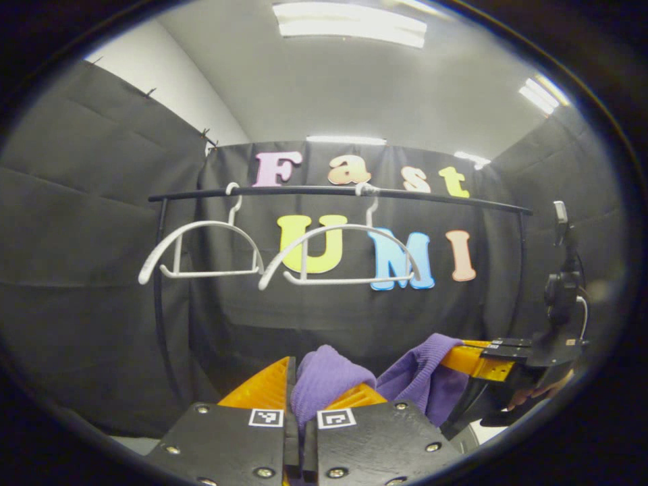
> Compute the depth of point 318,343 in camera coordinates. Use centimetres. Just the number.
76.8
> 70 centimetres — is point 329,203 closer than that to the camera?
No
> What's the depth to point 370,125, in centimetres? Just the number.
247.7
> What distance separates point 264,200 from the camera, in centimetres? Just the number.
109.1
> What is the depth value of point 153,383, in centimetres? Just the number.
55.9
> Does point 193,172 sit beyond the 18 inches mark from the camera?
Yes
